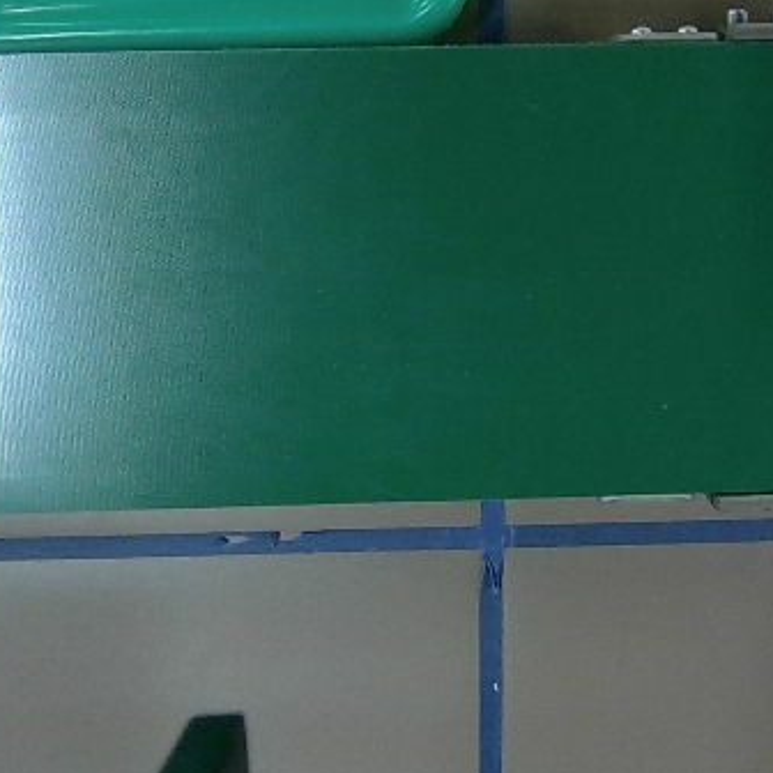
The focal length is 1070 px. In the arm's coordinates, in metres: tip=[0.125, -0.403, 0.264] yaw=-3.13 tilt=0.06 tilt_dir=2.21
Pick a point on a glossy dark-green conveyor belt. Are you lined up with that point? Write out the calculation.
Glossy dark-green conveyor belt: pixel (56, 281)
Where the gripper would land: (504, 424)
Gap right in the image ≈ -0.143 m
Gap up in the image ≈ 0.053 m
Image right, in the arm's axes = (cos(yaw), sin(yaw)) = (cos(-3.13), sin(-3.13)) = (-1.000, -0.012)
Image up, in the arm's axes = (-sin(yaw), cos(yaw)) = (0.012, -1.000)
Move = gap right * image right + gap up * image up = -0.143 * (-1.000, -0.012) + 0.053 * (0.012, -1.000) = (0.144, -0.051) m
Goal = tip + move = (0.125, -0.403) + (0.144, -0.051) = (0.269, -0.454) m
Distance to move = sqrt(0.144^2 + (-0.051)^2) = 0.153 m
Lined up (within 0.02 m)? 0.153 >= 0.02, so no
